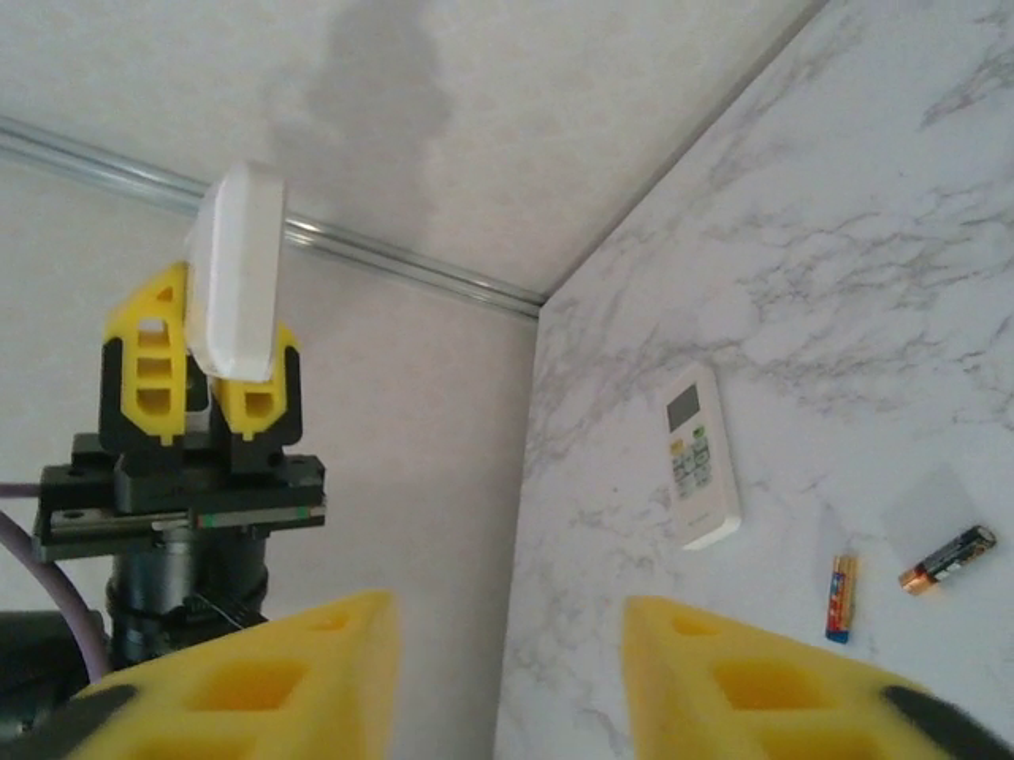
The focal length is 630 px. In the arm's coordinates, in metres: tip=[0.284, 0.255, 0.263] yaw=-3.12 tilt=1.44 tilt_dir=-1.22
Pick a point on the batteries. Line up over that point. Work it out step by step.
Batteries: at (840, 596)
Spot straight below the gripper: right of the picture
Error right in the picture ≈ -0.126 m
Error up in the picture ≈ 0.107 m
Picture right, in the arm's axes = (cos(yaw), sin(yaw)) = (cos(-3.12), sin(-3.12)) = (-1.000, -0.022)
Picture up, in the arm's axes = (-sin(yaw), cos(yaw)) = (0.022, -1.000)
Move = error right * picture right + error up * picture up = -0.126 * (-1.000, -0.022) + 0.107 * (0.022, -1.000) = (0.128, -0.104) m
Target = tip + move = (0.284, 0.255) + (0.128, -0.104) = (0.412, 0.151) m
Distance to move = sqrt(0.128^2 + (-0.104)^2) = 0.165 m
Already lined up (within 0.02 m)? 0.165 >= 0.02, so no
